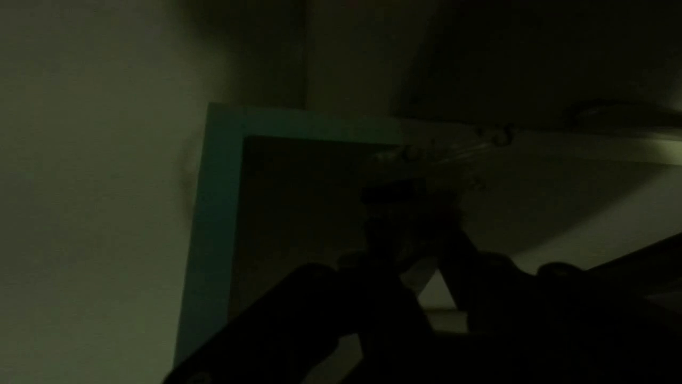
the camera and the spot at x=573, y=36 less than 70 millimeters apart?
No
how far is the spot at x=573, y=36 from the spot at x=558, y=162 in real life
(Unit: millimetres)
59 millimeters
Figure out whether the spot at x=558, y=162 or the spot at x=219, y=250 is nearer the camera.
The spot at x=219, y=250
In this picture, how far from the camera is the spot at x=528, y=114 (millimetres)?
155 millimeters
For this image, determine the depth of the spot at x=419, y=92. (Unit: millimetres)
141 millimeters
I'm wondering how far the spot at x=419, y=92 is from the spot at x=528, y=114. (Unit: millimetres)
48 millimeters
